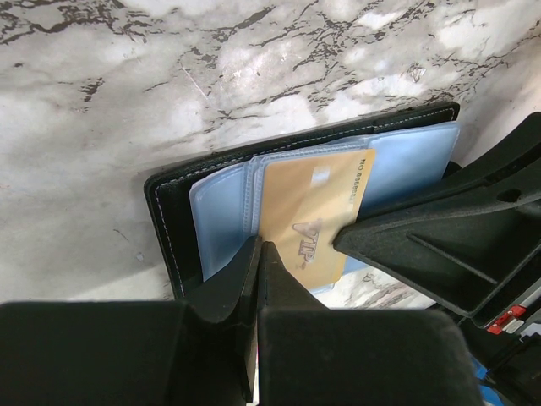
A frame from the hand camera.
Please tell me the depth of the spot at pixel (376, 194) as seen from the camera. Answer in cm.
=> Roughly 17.0 cm.
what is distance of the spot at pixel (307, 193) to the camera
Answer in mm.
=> It's 144 mm away.
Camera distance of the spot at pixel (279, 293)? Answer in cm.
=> 8.4 cm.
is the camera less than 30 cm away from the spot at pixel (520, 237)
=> Yes.
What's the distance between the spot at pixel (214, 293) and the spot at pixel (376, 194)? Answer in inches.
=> Estimated: 4.5 in.
